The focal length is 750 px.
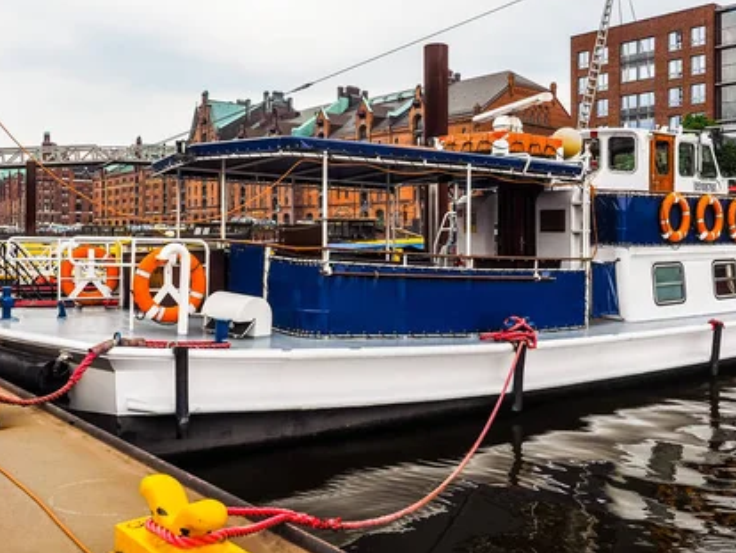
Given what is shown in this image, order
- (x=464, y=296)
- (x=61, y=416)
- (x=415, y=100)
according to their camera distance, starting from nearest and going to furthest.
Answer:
(x=61, y=416) < (x=464, y=296) < (x=415, y=100)

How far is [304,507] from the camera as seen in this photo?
746 cm

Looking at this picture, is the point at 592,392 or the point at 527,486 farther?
the point at 592,392

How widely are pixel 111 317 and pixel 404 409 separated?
4.43 m

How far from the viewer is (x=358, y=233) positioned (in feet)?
93.6

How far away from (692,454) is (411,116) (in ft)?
222

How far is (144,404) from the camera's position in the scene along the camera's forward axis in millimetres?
7803

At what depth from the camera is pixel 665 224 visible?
12.7 metres

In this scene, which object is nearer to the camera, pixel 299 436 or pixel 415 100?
pixel 299 436

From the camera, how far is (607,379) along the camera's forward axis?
11.3 meters

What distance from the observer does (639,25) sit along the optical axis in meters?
72.2

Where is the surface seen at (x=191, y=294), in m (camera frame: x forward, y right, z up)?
(9.68, -2.28, -0.23)

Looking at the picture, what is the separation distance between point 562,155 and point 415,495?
6.36 meters

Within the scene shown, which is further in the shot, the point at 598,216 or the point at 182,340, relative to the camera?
the point at 598,216

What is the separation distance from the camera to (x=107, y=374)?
784 cm

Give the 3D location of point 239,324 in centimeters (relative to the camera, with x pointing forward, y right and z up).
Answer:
(894, -153, -57)

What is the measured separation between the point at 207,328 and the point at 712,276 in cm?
937

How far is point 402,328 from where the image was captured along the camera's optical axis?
9.69 meters

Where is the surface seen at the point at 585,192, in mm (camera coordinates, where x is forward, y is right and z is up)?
(11605, 3351, 1292)

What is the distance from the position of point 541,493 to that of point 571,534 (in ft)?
3.33

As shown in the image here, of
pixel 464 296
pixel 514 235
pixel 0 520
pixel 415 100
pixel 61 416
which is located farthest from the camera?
pixel 415 100

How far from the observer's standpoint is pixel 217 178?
35.3ft

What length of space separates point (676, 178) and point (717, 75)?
2507 inches
